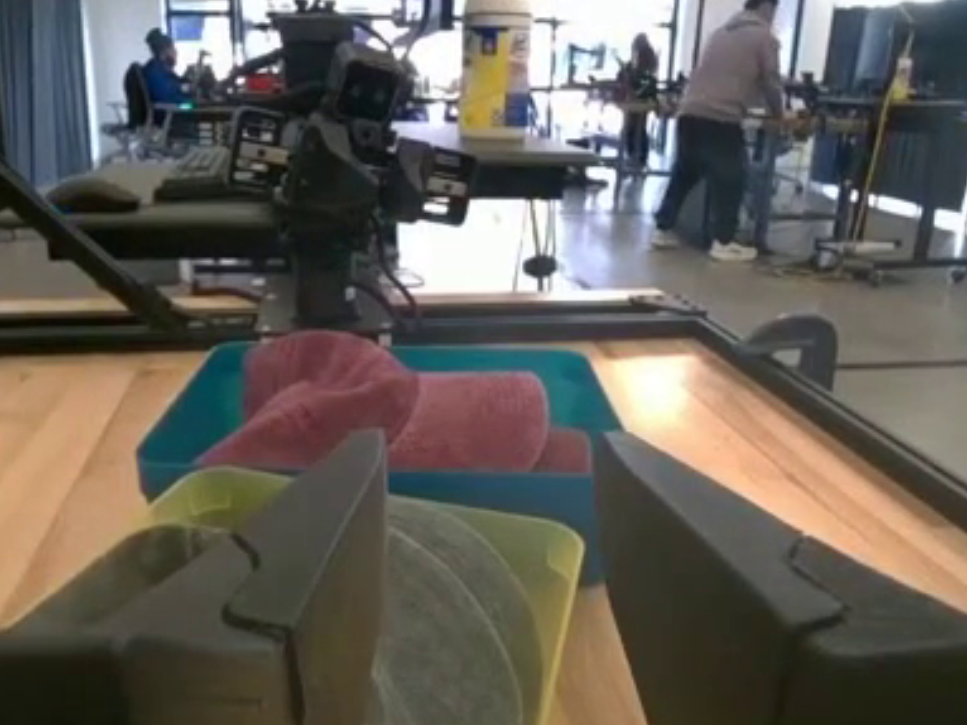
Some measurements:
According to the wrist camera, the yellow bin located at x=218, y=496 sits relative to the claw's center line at 5.9 inches down.
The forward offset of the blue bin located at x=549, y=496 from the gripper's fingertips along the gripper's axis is 9.7 inches.
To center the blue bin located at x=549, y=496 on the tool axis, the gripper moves 2.0 inches to the right and 6.3 inches down.
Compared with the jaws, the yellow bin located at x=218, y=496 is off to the left.
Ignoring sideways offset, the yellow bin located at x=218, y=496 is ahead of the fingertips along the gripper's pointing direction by 9.0 inches.
